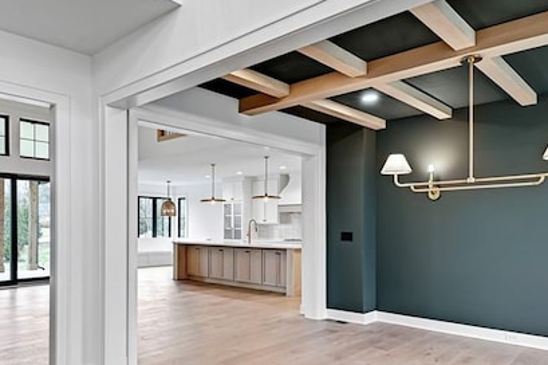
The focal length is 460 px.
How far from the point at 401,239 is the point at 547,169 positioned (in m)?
1.79

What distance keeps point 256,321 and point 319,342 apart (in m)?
1.28

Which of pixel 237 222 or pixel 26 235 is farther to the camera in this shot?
pixel 237 222

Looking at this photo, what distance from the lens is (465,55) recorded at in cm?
357

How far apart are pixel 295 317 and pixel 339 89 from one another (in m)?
3.37

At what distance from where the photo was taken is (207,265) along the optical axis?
32.1ft

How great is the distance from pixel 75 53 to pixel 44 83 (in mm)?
400

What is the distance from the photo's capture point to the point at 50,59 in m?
3.66

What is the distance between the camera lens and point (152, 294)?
8.17 meters

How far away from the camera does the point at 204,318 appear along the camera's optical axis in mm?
6126

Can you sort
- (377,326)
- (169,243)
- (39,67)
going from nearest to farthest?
(39,67) < (377,326) < (169,243)

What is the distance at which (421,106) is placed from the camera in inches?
200

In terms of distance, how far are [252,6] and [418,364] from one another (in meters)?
3.43

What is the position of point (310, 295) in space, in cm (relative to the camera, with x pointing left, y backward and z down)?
(-49, -630, 157)

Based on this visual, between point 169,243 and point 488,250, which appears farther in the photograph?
point 169,243

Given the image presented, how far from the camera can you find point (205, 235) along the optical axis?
14206 mm

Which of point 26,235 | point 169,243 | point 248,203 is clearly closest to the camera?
point 26,235

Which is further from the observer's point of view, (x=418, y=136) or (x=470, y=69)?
(x=418, y=136)

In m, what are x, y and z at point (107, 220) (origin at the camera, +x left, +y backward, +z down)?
(1.35, -3.65, 0.31)

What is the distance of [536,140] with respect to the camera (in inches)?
202

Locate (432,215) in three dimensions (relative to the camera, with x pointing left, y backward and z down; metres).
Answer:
(-1.94, -5.79, 0.42)

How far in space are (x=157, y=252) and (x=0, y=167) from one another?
6079 mm

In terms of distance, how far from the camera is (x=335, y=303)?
623 centimetres
